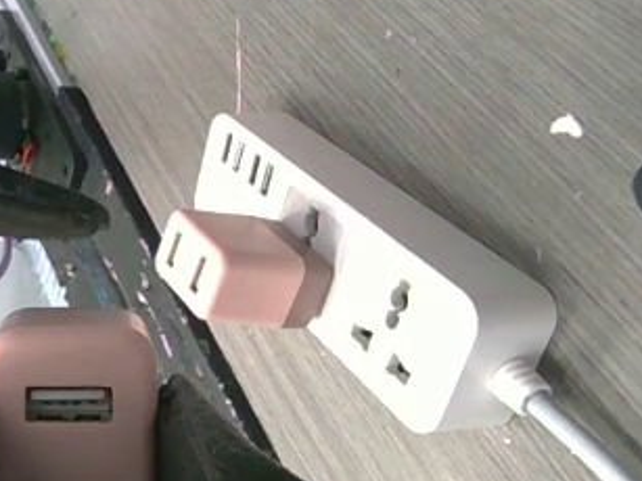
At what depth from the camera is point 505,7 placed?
0.979 ft

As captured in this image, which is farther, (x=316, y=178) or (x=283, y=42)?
(x=283, y=42)

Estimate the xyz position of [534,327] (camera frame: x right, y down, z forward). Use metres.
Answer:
(0.058, 0.025, 0.280)

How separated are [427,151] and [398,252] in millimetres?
48

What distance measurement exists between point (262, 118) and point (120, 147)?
0.557 feet

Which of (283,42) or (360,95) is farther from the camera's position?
(283,42)

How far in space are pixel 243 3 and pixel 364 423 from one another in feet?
0.624

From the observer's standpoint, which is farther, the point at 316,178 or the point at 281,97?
the point at 281,97

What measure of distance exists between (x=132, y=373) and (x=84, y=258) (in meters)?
0.446

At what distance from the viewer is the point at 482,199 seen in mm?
306

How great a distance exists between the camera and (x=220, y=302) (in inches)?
11.49

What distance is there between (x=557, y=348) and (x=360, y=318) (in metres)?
0.058

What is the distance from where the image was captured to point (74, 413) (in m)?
0.122

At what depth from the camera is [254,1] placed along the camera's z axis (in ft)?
1.327

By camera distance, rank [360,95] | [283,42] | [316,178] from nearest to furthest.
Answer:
[316,178], [360,95], [283,42]

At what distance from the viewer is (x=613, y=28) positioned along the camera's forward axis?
0.269m

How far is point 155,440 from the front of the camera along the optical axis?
0.124 metres

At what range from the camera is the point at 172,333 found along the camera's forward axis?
0.470 metres

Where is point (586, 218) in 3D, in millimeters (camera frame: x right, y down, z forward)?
(71, -6, 277)

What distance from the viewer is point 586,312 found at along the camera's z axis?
0.910 ft

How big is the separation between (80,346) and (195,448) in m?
0.028

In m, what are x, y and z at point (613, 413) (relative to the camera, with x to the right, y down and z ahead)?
(0.077, 0.047, 0.271)

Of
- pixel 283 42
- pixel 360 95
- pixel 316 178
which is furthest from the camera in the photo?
pixel 283 42
